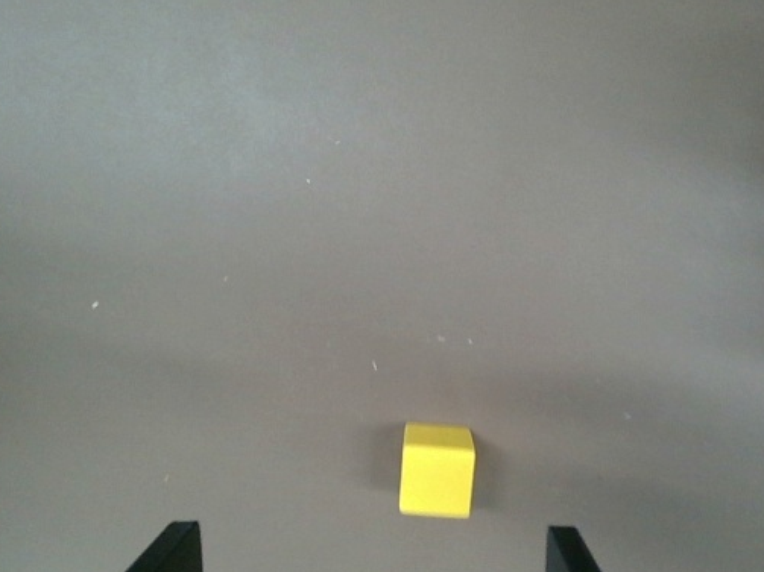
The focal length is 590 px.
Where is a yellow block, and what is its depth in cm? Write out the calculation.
Location: (439, 452)
Edges: (434, 516), (441, 425)
Span in pixels = √((441 − 434)² + (516 − 425)²) = 91 px
Physical span ≈ 6.5 cm
Distance = focal length × physical span / span in pixels = 590 × 6.5 / 91 = 42.1 cm
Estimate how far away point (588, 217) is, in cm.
41.5
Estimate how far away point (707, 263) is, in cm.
41.6
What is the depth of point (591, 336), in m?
0.429
